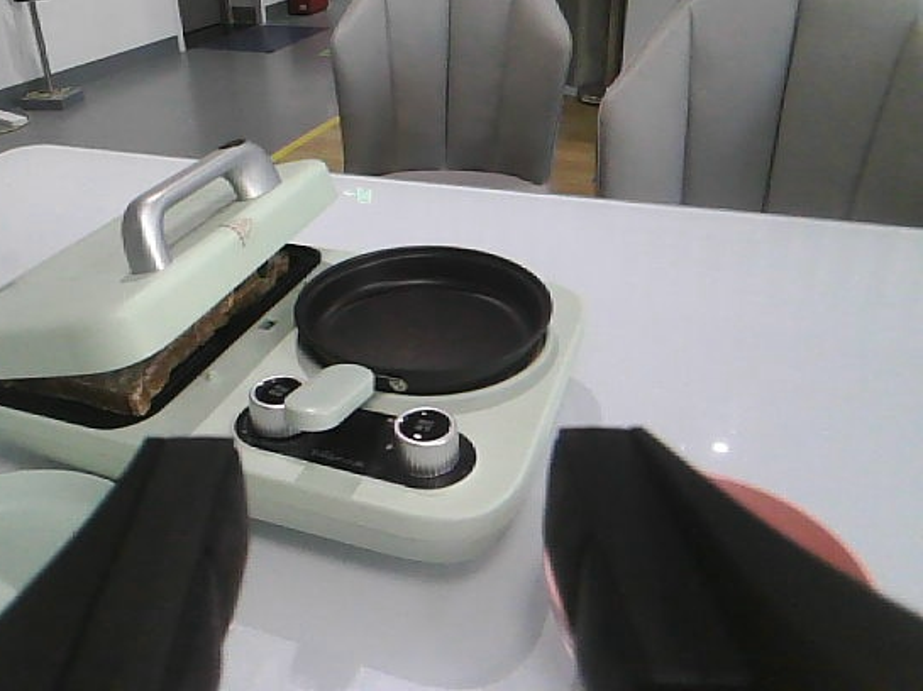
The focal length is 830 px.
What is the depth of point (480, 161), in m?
1.83
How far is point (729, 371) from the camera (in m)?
0.59
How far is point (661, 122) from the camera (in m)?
1.23
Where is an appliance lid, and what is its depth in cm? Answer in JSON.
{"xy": [78, 314], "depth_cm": 43.6}
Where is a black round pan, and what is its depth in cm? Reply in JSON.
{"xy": [442, 319], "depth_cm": 55.6}
